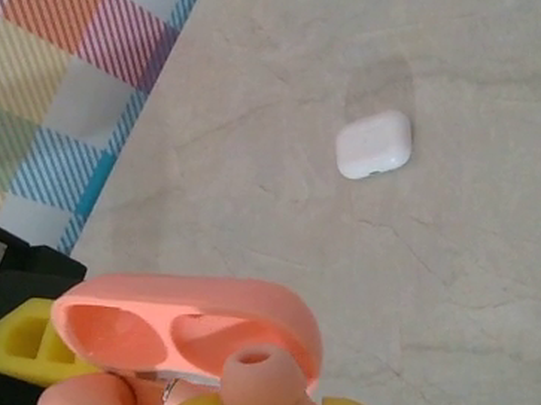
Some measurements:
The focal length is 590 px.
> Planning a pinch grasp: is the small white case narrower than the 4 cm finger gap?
no
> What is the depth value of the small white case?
roughly 42.4 cm
